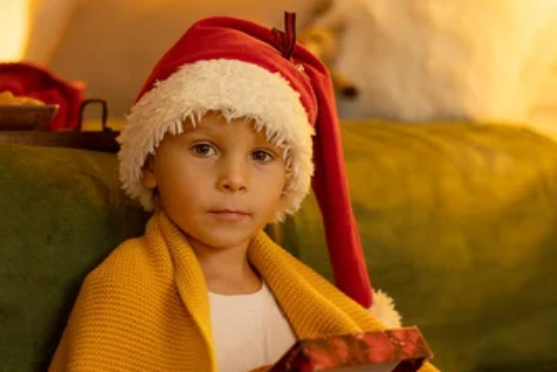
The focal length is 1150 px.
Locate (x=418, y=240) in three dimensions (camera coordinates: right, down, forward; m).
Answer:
(0.23, 0.09, 1.90)

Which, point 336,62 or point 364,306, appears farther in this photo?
point 336,62

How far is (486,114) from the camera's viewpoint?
236 centimetres

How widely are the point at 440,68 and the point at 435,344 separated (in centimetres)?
69

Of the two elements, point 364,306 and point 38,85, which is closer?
point 364,306

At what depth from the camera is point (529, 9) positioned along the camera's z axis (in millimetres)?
2430

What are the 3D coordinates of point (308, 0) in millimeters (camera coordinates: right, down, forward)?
(69, -429, 2682)

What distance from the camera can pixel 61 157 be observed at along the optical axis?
1.44m

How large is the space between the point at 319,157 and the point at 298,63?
0.12m

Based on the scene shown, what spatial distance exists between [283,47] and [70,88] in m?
0.63

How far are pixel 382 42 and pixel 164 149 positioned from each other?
1169mm

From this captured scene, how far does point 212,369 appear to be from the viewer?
1.23 meters

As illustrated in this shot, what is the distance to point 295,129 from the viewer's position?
1332 millimetres

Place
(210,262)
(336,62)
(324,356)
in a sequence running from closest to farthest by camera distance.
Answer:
(324,356) < (210,262) < (336,62)

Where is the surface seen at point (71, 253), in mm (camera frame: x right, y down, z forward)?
(-244, 80, 1349)

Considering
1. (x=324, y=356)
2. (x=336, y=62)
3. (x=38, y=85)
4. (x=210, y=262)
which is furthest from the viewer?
(x=336, y=62)

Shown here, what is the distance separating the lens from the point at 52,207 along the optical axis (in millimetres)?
1347

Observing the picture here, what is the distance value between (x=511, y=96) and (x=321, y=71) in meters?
1.03

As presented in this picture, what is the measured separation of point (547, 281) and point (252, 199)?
921 millimetres

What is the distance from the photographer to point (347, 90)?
243 cm

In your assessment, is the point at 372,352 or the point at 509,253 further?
the point at 509,253

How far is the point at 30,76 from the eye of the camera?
1984 mm

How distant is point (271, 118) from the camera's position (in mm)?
1310
